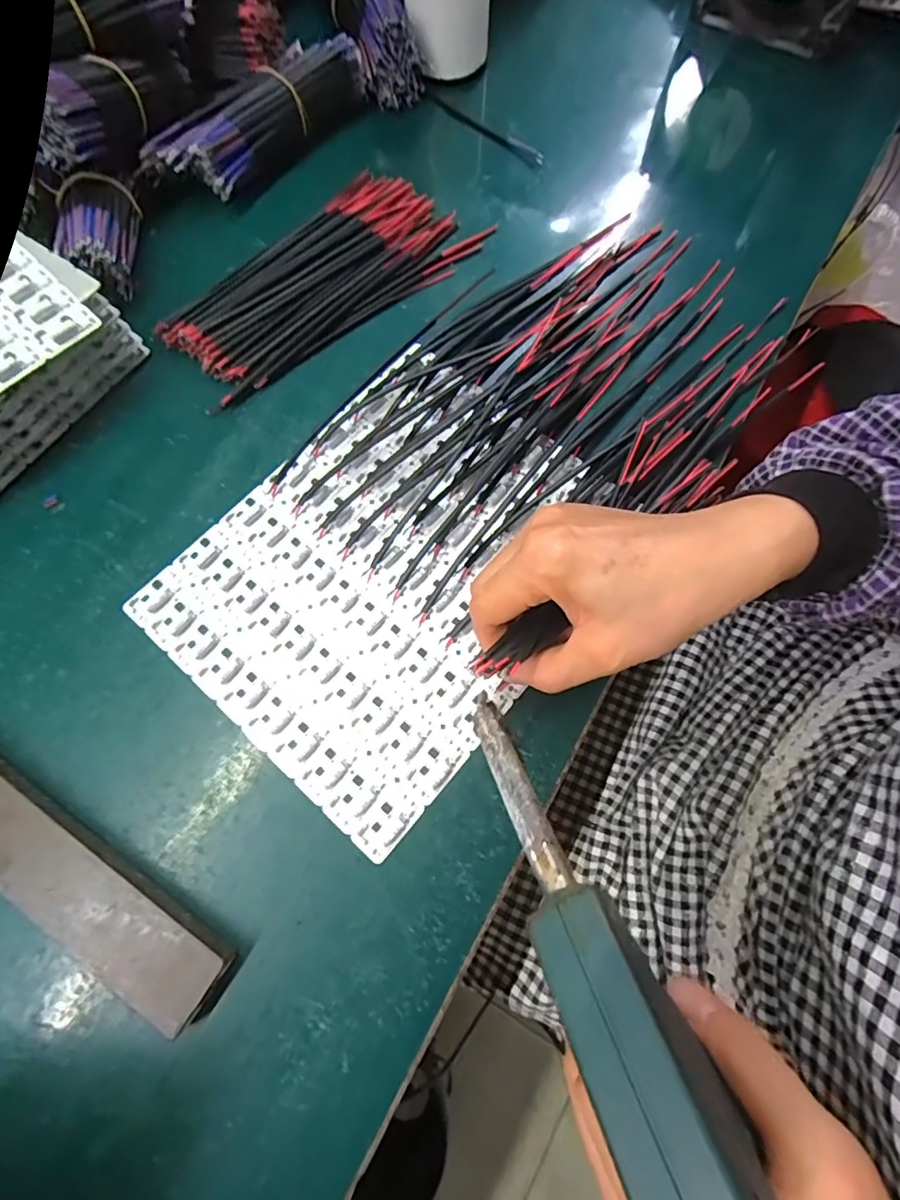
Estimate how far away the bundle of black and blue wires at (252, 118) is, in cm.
38.0
